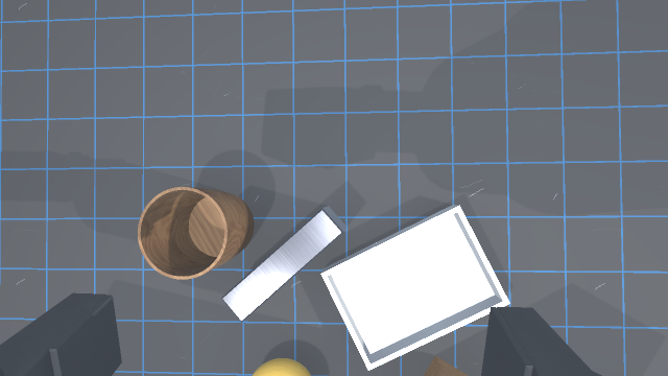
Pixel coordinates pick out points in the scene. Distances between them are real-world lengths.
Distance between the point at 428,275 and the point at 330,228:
2.9 in
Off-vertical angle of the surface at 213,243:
90 deg
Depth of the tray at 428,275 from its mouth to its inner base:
0.6 in
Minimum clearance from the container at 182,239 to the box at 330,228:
0.5 in
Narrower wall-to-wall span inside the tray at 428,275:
2.2 in
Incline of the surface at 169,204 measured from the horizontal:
89 deg
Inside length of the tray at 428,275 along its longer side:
3.2 in
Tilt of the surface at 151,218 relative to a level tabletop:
90 deg
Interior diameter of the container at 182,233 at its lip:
1.7 in
